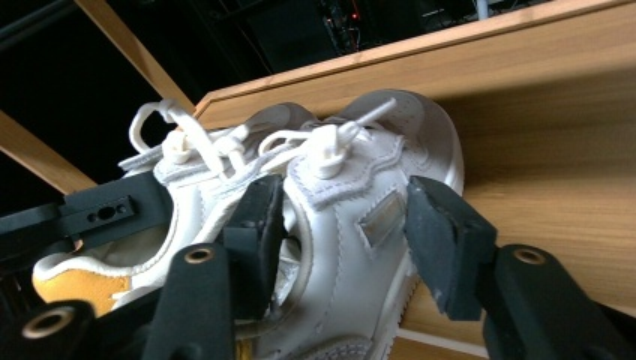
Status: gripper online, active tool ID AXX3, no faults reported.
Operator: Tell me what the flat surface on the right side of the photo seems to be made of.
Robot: It seems to be made of wood.
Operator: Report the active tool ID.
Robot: AXX3
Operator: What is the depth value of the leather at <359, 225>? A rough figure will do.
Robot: 9 centimeters
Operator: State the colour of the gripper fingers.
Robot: The gripper fingers are black.
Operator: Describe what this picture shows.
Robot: A pair of mostly white lace-up shoes sits on a wooden surface, with black gripper fingers around them.
